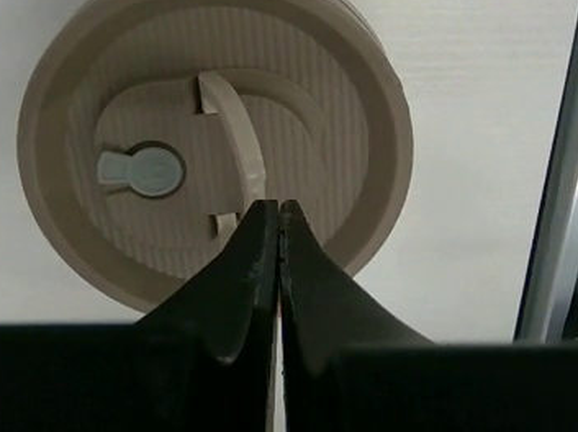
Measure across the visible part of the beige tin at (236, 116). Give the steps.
Physical size ≈ 11.1 cm
Opposite edges: (18, 155), (402, 87)
Size in pixels = √((402 − 18)² + (155 − 87)²) = 390 px
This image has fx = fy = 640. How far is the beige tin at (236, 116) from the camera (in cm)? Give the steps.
Depth = focal length × physical size / size in pixels = 640 × 11.1 / 390 = 18.2 cm
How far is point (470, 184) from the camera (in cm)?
26.2
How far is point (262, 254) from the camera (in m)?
0.108
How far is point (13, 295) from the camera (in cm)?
27.4
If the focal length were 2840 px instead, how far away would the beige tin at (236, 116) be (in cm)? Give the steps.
Depth = focal length × physical size / size in pixels = 2840 × 11.1 / 390 = 80.8 cm
